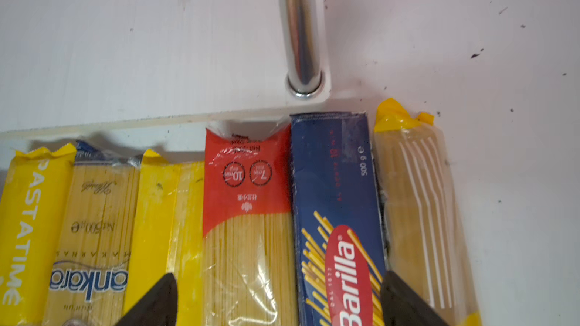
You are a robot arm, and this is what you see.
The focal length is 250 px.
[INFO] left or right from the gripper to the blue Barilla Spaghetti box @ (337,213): right
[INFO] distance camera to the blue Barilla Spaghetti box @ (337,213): 0.202 metres
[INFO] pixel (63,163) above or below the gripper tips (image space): above
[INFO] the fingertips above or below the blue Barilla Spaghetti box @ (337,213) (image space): below
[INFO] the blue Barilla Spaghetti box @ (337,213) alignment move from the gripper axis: 0.053 metres to the right / 0.051 metres down
